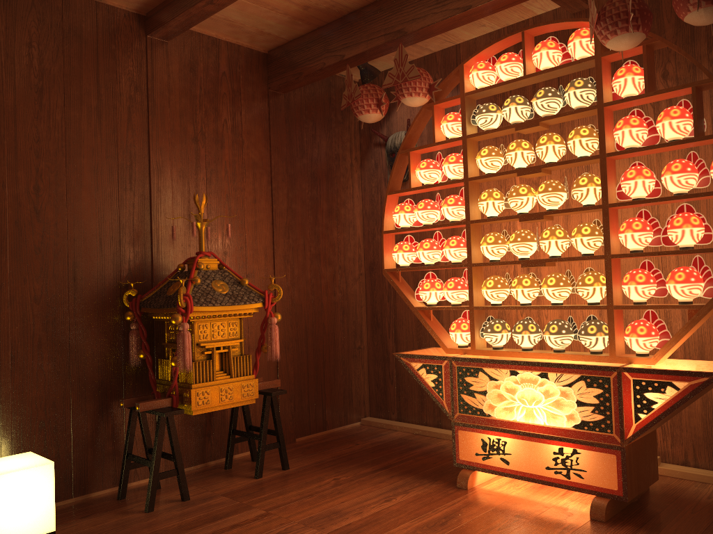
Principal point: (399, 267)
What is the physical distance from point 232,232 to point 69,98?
1.11 meters

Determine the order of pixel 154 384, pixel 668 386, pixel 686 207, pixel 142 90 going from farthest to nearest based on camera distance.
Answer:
pixel 142 90 > pixel 154 384 > pixel 686 207 > pixel 668 386

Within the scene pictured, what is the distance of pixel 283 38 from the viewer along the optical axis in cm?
379

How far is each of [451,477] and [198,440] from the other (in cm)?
145

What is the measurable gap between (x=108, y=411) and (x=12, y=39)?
73.0 inches

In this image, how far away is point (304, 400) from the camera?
407 centimetres

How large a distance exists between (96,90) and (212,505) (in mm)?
2155

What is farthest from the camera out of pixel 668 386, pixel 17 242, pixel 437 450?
pixel 437 450

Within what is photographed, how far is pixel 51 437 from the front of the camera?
293cm

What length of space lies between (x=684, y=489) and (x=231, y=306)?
2.31 meters

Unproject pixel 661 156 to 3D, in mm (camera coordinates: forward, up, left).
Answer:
(3123, 564, -1331)

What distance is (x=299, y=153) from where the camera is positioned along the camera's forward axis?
4.14 meters

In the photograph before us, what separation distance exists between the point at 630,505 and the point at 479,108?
1.98 metres

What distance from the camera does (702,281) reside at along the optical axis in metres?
2.46

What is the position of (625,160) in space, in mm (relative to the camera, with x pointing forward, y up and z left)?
(3247, 560, -1192)

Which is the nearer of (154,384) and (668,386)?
(668,386)

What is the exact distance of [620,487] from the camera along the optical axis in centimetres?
250

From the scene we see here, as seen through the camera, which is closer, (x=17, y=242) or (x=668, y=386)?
(x=668, y=386)

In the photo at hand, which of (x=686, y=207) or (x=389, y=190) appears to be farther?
(x=389, y=190)

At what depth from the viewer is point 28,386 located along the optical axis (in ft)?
9.40

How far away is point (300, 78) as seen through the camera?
12.4 feet

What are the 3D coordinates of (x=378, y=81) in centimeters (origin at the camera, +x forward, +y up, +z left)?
(445, 135, 15)

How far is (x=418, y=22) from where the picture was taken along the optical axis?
3127 mm
